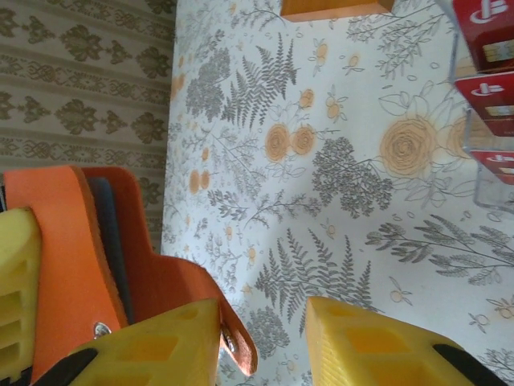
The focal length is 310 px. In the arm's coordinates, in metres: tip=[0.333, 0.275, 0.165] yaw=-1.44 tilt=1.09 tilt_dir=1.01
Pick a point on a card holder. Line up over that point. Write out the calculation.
Card holder: at (60, 241)
Going straight down, the gripper lands at: (481, 275)
Offset right in the image ≈ -0.031 m
Offset up in the image ≈ 0.022 m
Image right, in the arm's axes = (cos(yaw), sin(yaw)) = (cos(-1.44), sin(-1.44)) = (0.130, -0.991)
Image up, in the arm's axes = (-sin(yaw), cos(yaw)) = (0.991, 0.130)
Move = offset right × image right + offset up × image up = -0.031 × (0.130, -0.991) + 0.022 × (0.991, 0.130) = (0.018, 0.034) m
Target = tip + move = (0.333, 0.275) + (0.018, 0.034) = (0.351, 0.309) m
Distance to move = √(0.018² + 0.034²) = 0.038 m
Lined up to begin with (within 0.02 m)? 0.038 ≥ 0.02, so no
